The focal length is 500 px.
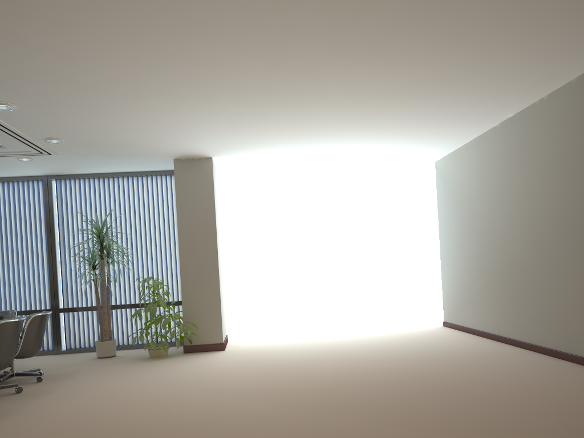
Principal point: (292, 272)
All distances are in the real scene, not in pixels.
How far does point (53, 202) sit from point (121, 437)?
5.97 metres

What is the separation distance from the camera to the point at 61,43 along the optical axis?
3.85 m

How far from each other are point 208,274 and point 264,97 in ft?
11.0

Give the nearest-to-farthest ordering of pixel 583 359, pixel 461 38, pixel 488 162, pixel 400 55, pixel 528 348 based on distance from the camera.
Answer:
1. pixel 461 38
2. pixel 400 55
3. pixel 583 359
4. pixel 528 348
5. pixel 488 162

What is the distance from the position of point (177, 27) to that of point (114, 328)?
615 cm

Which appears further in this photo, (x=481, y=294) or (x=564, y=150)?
(x=481, y=294)

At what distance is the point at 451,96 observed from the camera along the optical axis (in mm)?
5638

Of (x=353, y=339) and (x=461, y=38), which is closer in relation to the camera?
(x=461, y=38)

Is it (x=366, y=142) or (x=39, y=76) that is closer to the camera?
(x=39, y=76)

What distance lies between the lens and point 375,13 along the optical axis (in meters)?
3.67

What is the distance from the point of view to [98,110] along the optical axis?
5432 millimetres

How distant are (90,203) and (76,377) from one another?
138 inches

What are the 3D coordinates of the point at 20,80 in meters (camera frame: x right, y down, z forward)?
(-2.42, -1.72, 4.50)

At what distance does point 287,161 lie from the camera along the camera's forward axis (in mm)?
8482

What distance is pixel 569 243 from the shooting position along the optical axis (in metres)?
5.53

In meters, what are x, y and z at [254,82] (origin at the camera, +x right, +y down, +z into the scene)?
(-0.36, -1.84, 4.89)

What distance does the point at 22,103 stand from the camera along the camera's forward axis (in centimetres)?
508

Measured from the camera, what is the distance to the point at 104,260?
7.82 m

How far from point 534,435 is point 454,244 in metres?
5.61

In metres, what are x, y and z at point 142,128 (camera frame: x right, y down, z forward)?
(-1.82, -1.76, 6.14)

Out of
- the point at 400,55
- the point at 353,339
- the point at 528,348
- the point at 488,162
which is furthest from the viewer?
the point at 353,339

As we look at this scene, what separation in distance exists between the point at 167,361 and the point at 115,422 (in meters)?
2.92

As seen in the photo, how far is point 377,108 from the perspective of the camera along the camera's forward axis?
233 inches
